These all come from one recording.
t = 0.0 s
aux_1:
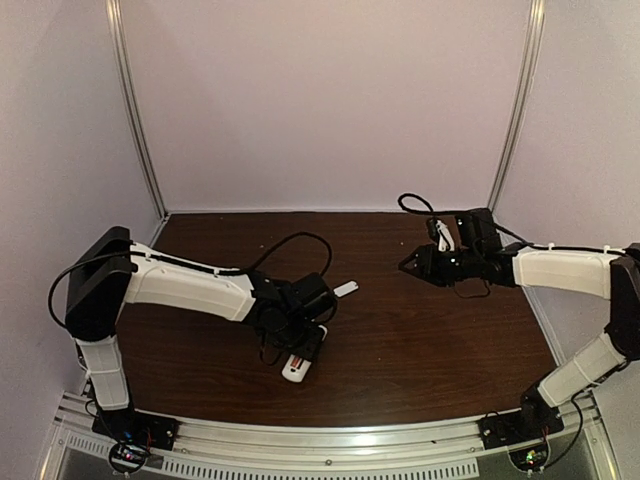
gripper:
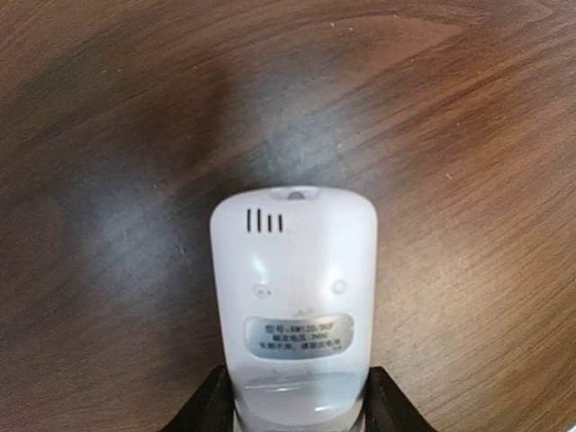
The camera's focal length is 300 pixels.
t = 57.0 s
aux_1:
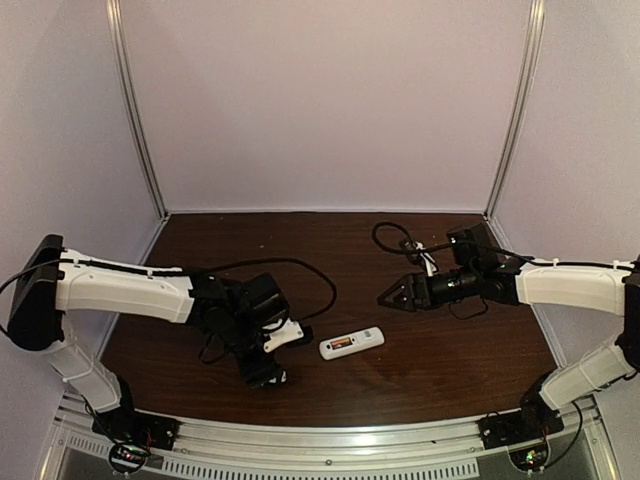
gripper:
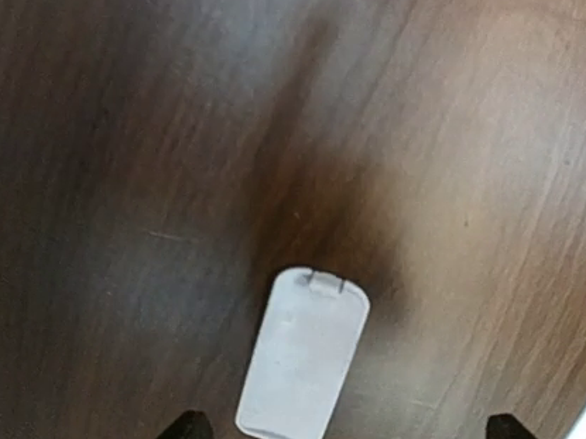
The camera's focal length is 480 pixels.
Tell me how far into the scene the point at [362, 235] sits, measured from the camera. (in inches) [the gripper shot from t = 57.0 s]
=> around 5.2 inches
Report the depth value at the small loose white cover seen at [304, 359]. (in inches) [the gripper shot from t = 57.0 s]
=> around 5.3 inches
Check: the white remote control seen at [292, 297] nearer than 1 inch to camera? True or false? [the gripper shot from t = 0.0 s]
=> false
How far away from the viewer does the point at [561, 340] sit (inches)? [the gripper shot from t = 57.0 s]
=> around 5.4 inches
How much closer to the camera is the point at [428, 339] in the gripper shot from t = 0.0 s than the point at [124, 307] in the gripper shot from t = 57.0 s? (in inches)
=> 1.2 inches
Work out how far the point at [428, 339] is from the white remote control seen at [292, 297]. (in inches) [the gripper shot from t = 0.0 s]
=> around 2.8 inches
